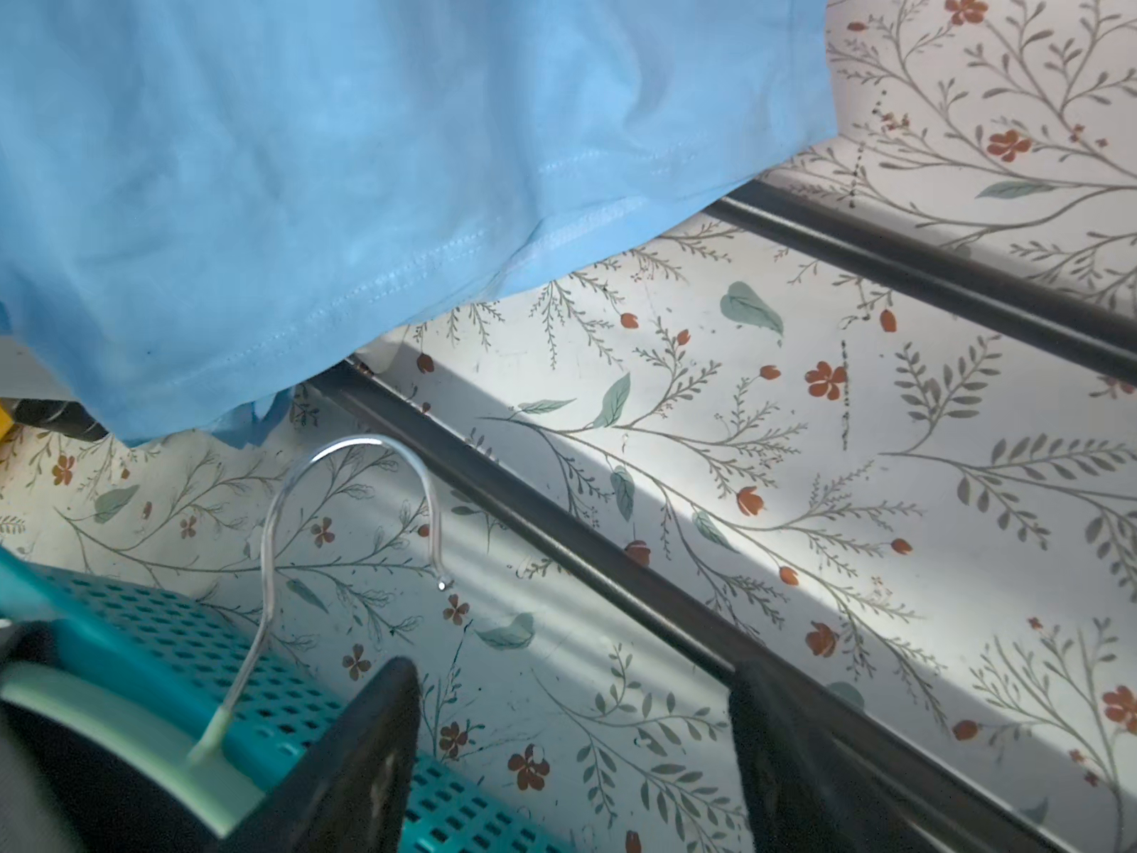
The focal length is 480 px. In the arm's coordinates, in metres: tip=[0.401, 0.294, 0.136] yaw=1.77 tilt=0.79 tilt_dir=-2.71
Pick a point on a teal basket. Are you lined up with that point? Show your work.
Teal basket: at (138, 652)
Where the gripper would land, going straight down: (639, 630)
Offset right in the image ≈ -0.136 m
Offset up in the image ≈ -0.001 m
Image right, in the arm's axes = (cos(yaw), sin(yaw)) = (cos(1.77), sin(1.77)) = (-0.198, 0.980)
Image up, in the arm's axes = (-sin(yaw), cos(yaw)) = (-0.980, -0.198)
Move = offset right × image right + offset up × image up = -0.136 × (-0.198, 0.980) + (-0.001) × (-0.980, -0.198) = (0.028, -0.133) m
Goal = tip + move = (0.401, 0.294) + (0.028, -0.133) = (0.429, 0.161) m
Distance to move = √(0.028² + (-0.133)²) = 0.136 m
Lined up (within 0.02 m)? 0.136 ≥ 0.02, so no
